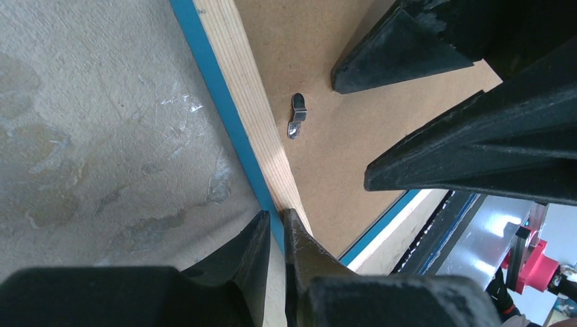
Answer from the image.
In terms of distance to the camera, which is greater: point <533, 114> or point <224, 97>?
=> Looks like point <224, 97>.
In terms of distance to the camera, which is greater: point <154, 52> or point <269, 127>?
=> Looks like point <269, 127>.
What distance is point <12, 204> from the camera at? Answer in mm. No need to be exact.
=> Close to 93 millimetres.
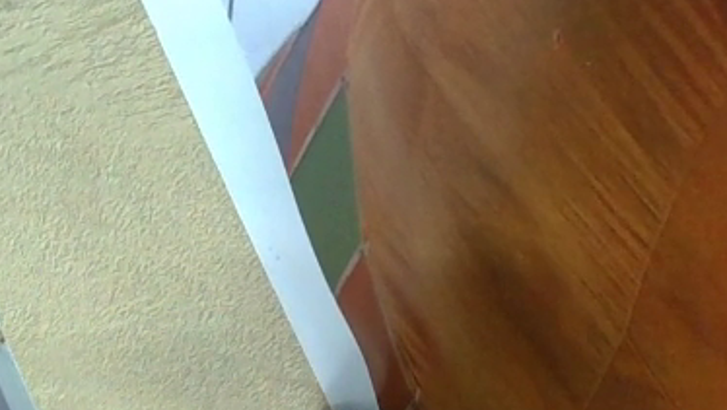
In terms of distance to the camera, which is greater: point <181, 251> or point <432, 80>?
=> Looks like point <181, 251>.
In terms of distance to the camera, which is greater: point <137, 253> or point <385, 119>?
=> Looks like point <137, 253>.
What distance is point <704, 0> from the camera at? Answer in mm. No need to be exact.
=> Close to 101 millimetres.
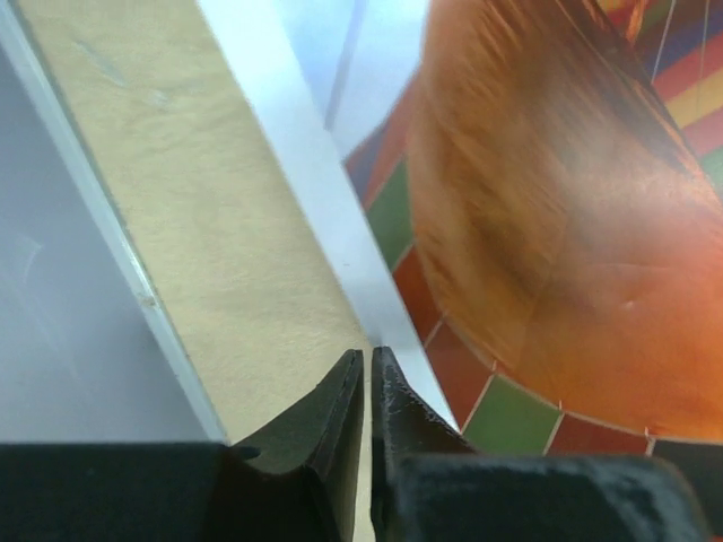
In terms of distance to the camera, which is greater: point <442, 237> or point <347, 393>?
=> Looks like point <442, 237>.
What distance is point <392, 342> from the camera at? Answer in mm. No need to be exact.
=> Close to 149 millimetres.
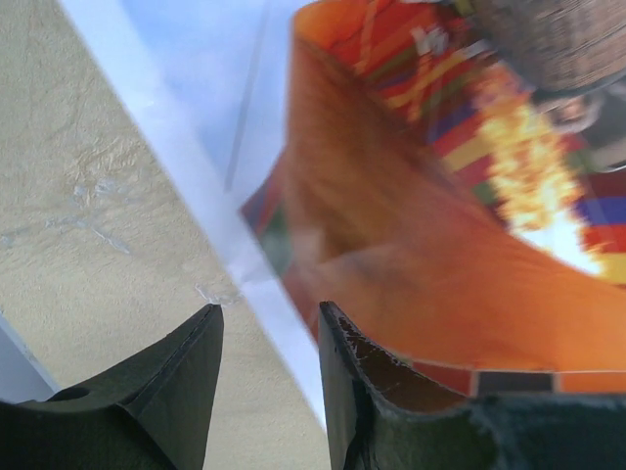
In terms of distance to the camera, which is greater: point <558, 308> or point <318, 417>?
=> Looks like point <318, 417>.
What distance is point <428, 300> from the camera at? Answer in mm. No need to be exact.
=> Close to 174 millimetres.
